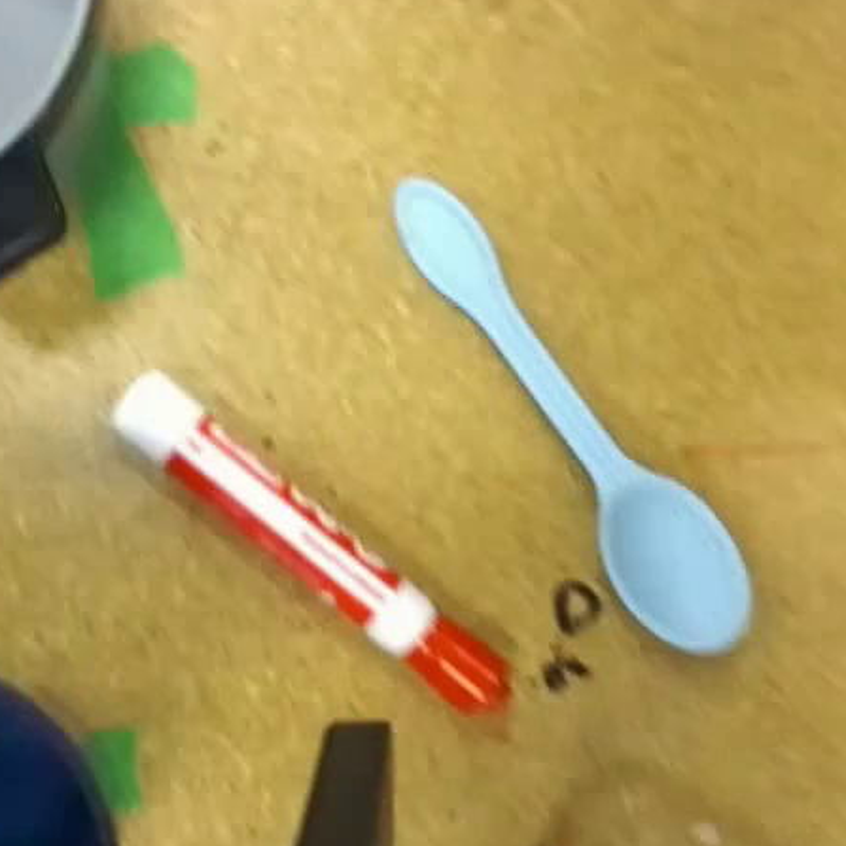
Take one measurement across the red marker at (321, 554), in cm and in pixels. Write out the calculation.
Real size ≈ 12.4 cm
Edges: (124, 389), (501, 706)
Apparent size = sqrt((501 - 124)^2 + (706 - 389)^2) = 493 px
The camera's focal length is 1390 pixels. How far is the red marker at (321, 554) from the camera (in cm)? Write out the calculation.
Depth = focal length * real size / apparent size = 1390 * 12.4 / 493 = 35.0 cm
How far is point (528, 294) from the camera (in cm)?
36.7
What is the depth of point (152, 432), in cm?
34.2
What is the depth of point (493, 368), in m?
0.36
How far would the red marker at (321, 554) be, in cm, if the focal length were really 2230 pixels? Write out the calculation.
Depth = focal length * real size / apparent size = 2230 * 12.4 / 493 = 56.1 cm
